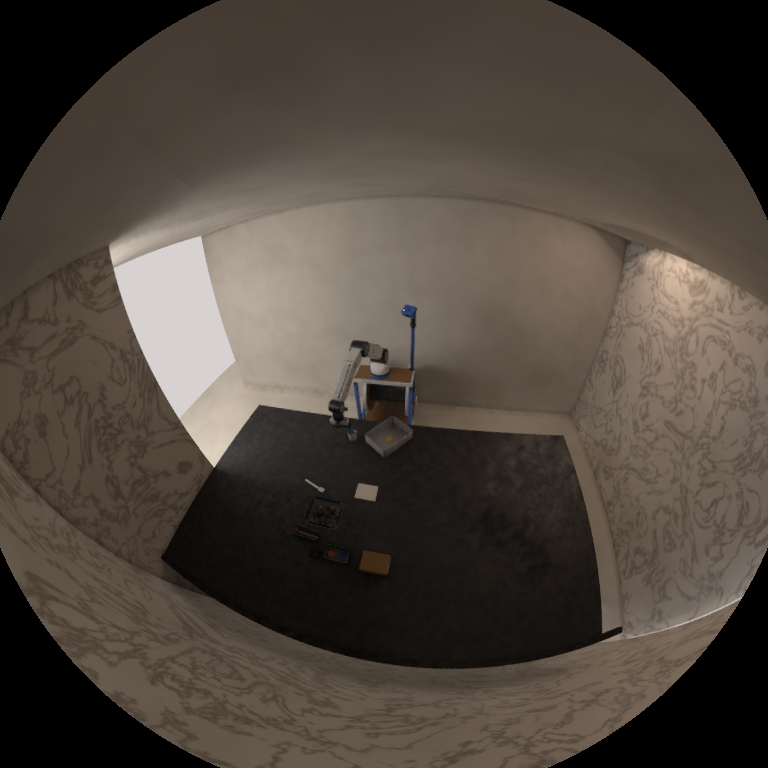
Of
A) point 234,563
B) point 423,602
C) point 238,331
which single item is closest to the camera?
point 423,602

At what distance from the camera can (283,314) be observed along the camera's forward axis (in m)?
2.703

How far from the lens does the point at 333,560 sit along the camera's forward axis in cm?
100.2

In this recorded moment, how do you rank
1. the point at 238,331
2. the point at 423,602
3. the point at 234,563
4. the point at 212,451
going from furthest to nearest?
1. the point at 238,331
2. the point at 212,451
3. the point at 234,563
4. the point at 423,602

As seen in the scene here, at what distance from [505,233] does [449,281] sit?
0.712 m

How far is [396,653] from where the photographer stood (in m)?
0.629

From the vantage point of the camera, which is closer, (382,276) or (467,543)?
(467,543)

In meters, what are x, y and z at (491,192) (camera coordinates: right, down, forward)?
(0.709, -1.262, 1.214)

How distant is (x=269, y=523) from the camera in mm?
1161

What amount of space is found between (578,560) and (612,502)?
55.01 inches

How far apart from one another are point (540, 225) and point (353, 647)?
3.128 meters

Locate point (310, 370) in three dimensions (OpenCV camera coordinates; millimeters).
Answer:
(-944, -173, 3137)

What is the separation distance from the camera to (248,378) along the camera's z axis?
11.422 feet

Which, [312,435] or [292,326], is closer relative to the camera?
[312,435]

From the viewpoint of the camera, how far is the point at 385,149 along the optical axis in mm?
529

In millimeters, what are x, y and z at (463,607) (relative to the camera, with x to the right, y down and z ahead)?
(363, 1021, 787)

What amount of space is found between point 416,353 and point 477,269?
110.3 centimetres

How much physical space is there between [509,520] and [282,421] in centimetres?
169.5

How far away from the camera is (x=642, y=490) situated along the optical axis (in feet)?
3.864

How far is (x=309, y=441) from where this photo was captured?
5.453 ft

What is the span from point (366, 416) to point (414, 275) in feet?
5.091

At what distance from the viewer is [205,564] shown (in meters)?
0.889

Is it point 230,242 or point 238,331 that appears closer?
point 230,242
